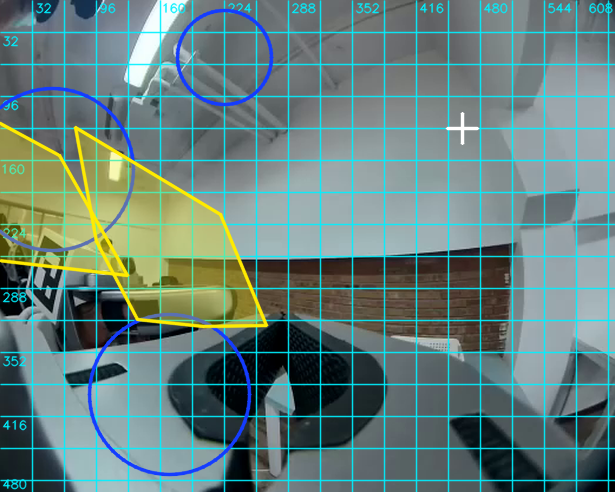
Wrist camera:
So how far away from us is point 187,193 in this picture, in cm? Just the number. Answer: 279
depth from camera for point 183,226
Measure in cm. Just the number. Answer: 274
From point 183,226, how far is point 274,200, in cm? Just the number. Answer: 220
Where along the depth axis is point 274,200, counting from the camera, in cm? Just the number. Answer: 166
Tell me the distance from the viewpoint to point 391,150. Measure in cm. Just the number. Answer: 114
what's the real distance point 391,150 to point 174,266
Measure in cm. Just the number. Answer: 411
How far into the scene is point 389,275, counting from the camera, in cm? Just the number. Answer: 125
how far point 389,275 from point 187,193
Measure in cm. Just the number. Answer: 341
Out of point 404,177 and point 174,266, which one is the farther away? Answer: point 174,266
